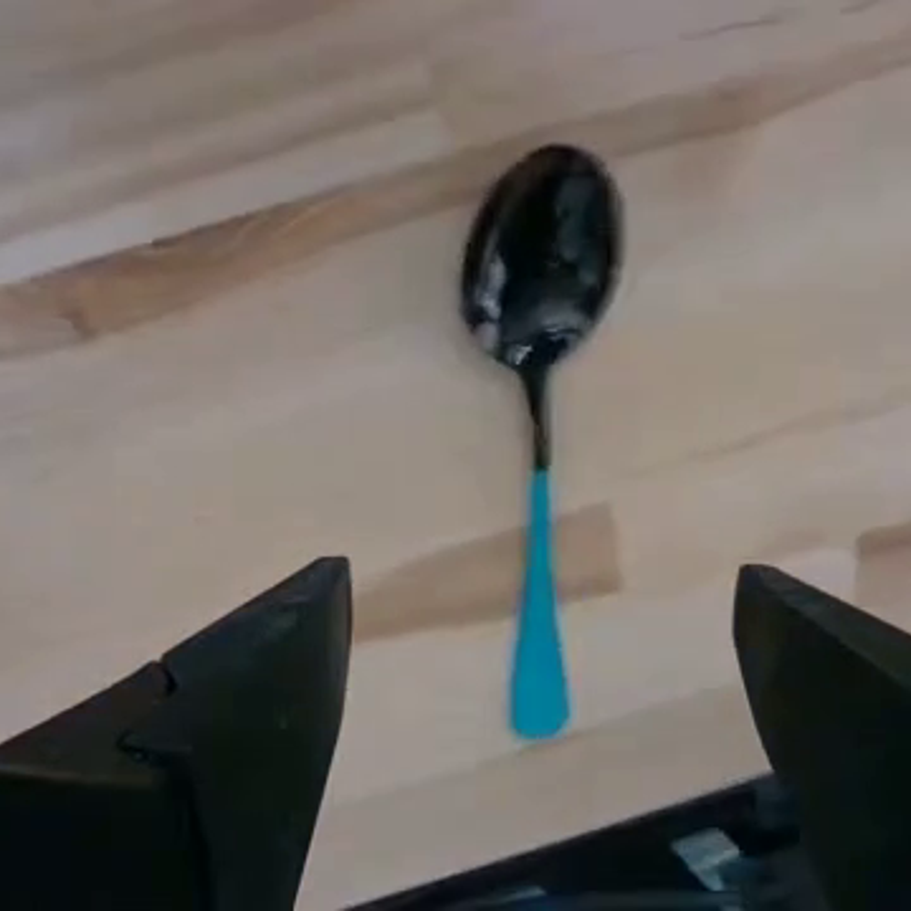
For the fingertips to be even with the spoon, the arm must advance 7.1 centimetres.
